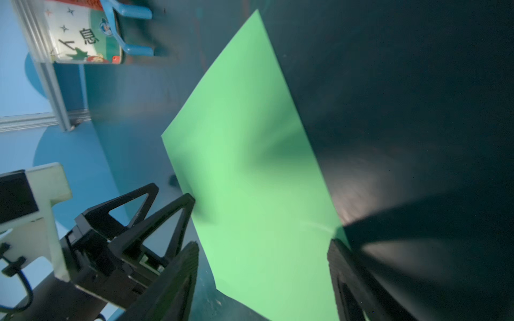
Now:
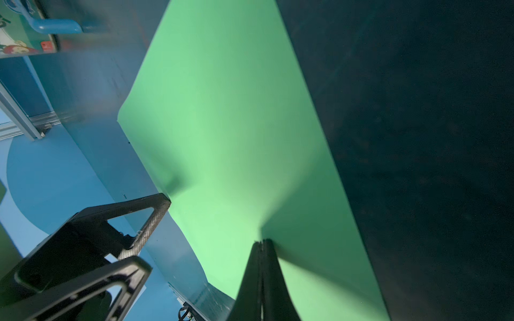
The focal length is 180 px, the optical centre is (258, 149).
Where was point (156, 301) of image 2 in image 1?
hidden
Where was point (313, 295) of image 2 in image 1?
[293, 256]
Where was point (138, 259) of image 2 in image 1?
moved
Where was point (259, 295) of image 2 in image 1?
on the gripper
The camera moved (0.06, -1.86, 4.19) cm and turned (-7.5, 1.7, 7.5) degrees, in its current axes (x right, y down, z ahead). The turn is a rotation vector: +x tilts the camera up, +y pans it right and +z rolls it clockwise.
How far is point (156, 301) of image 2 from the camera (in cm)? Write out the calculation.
In image 1: hidden, so can't triangulate
Depth by eye ≈ 69.1 cm
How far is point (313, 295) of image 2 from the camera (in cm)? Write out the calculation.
In image 1: (293, 256)
Lens distortion: small, but non-square pixels can throw off triangulation
Depth by eye ≈ 8.7 cm
